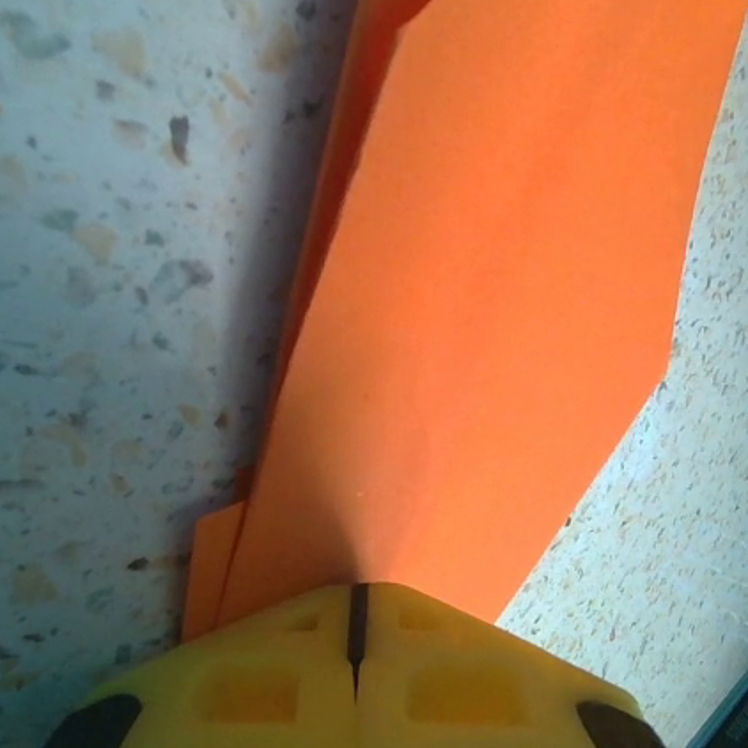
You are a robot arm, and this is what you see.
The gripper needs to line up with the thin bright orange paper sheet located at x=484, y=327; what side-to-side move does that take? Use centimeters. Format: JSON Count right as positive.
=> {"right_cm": 1.7}
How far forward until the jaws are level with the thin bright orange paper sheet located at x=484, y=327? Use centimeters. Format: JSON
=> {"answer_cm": 1.7}
